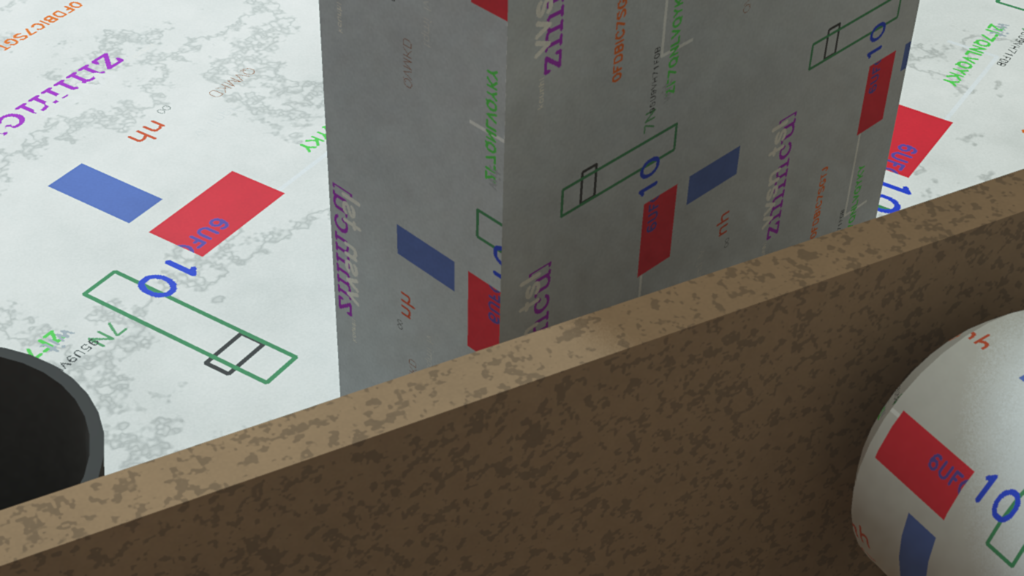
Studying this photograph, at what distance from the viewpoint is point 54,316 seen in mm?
532

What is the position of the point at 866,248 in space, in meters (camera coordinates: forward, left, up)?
(0.373, -0.078, 0.009)

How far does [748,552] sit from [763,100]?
122 millimetres

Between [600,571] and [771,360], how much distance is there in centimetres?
6.3

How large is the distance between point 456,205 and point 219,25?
0.995 ft

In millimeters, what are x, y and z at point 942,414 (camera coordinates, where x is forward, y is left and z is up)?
(361, -92, -27)

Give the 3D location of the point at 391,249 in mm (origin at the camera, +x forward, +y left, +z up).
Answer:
(430, 31, 10)

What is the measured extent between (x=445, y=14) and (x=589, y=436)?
3.84 inches

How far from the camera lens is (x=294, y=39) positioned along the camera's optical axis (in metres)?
0.67

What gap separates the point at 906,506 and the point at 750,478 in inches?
1.67

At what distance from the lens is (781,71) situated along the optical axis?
451 mm

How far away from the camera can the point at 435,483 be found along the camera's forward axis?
34.0cm

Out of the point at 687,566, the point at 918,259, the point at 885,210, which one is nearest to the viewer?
the point at 918,259

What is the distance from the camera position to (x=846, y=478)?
41.5cm

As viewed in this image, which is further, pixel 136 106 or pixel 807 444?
pixel 136 106

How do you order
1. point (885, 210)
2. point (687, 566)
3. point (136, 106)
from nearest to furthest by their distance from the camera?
point (687, 566), point (885, 210), point (136, 106)

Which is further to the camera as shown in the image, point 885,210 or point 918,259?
point 885,210

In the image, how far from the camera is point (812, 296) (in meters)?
0.36

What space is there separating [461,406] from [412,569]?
0.04 meters

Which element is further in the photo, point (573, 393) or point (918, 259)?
point (918, 259)

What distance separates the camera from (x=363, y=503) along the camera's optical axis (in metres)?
0.33

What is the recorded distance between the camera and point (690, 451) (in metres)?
0.38

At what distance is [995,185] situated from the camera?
393mm
